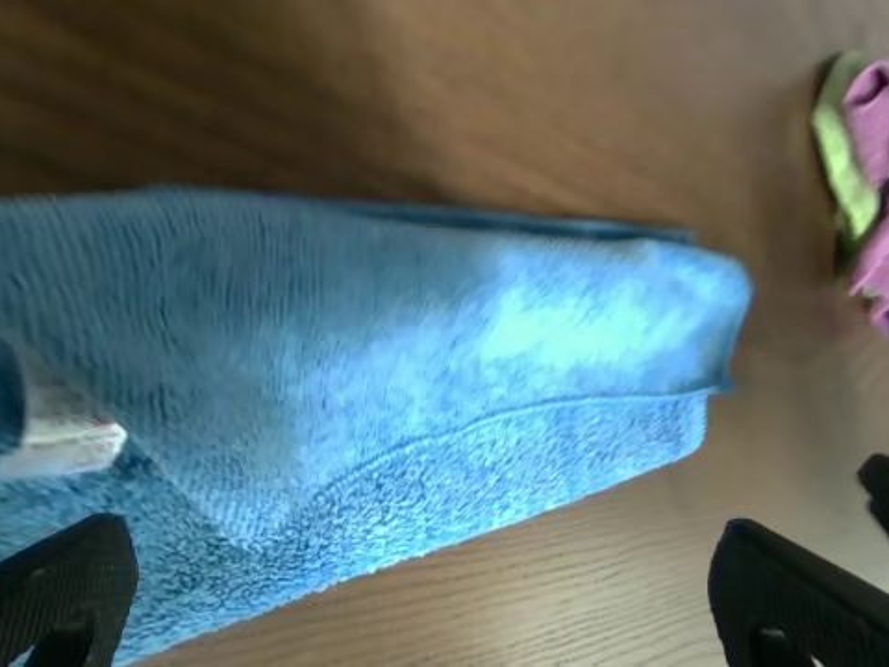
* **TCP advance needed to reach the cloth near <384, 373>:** 7 cm
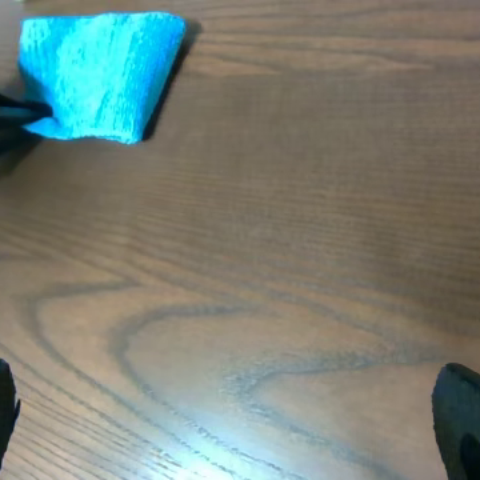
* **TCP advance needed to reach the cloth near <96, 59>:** 32 cm
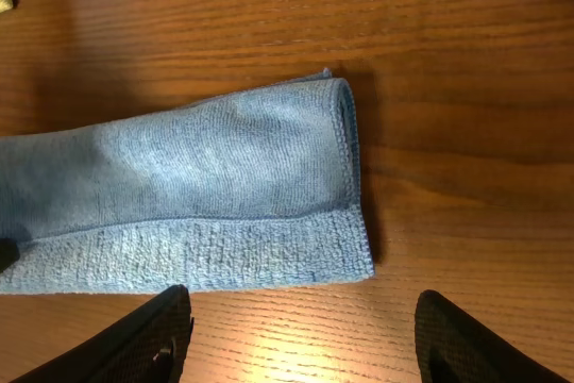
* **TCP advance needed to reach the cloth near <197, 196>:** 10 cm
